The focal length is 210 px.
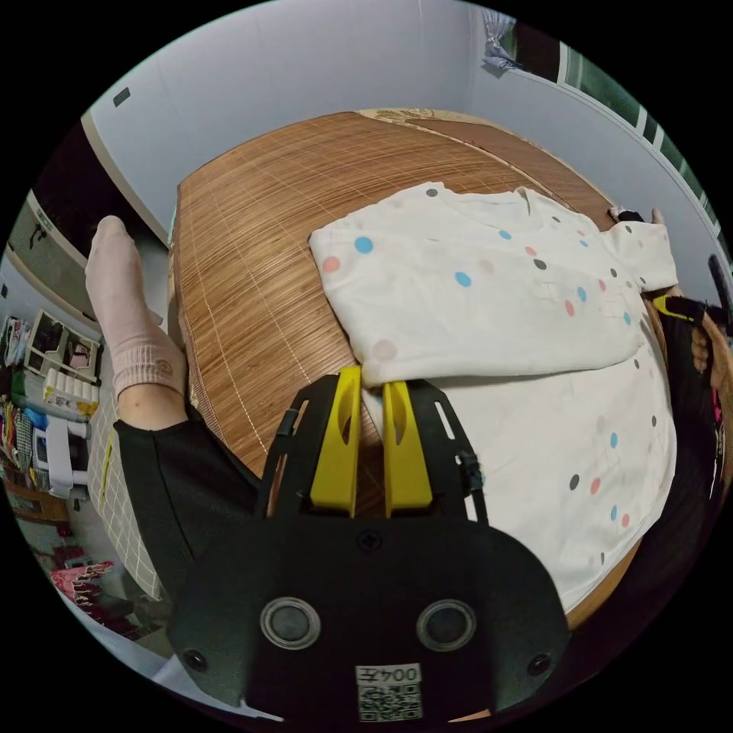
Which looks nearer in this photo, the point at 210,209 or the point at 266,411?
the point at 266,411

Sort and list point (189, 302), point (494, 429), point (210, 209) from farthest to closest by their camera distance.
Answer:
point (210, 209) > point (189, 302) > point (494, 429)

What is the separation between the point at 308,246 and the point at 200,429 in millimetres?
296

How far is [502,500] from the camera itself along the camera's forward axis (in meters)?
0.183

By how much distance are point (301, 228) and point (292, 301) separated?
155 millimetres

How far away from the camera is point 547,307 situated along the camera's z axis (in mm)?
238

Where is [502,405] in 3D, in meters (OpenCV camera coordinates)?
(0.149, 0.035, 0.211)

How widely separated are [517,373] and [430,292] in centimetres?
14.0

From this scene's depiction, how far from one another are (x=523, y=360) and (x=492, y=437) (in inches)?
3.84

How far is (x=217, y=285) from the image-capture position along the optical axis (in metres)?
0.279

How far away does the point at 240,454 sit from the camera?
0.210 m

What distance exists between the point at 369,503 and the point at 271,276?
12.57 inches

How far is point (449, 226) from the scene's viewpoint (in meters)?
0.286

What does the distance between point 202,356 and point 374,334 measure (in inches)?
9.34

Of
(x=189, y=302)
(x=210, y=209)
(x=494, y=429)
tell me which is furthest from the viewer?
(x=210, y=209)

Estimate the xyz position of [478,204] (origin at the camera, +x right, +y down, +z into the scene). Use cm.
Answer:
(21.5, -33.4, 31.3)

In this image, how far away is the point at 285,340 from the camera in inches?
9.76

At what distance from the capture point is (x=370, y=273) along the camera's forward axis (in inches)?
9.75

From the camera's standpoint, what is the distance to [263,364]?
240 millimetres

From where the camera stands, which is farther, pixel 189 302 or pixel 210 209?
pixel 210 209

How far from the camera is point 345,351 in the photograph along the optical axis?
242 mm

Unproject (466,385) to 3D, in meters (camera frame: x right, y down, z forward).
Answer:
(0.106, 0.013, 0.219)

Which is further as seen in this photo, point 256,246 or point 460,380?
point 256,246
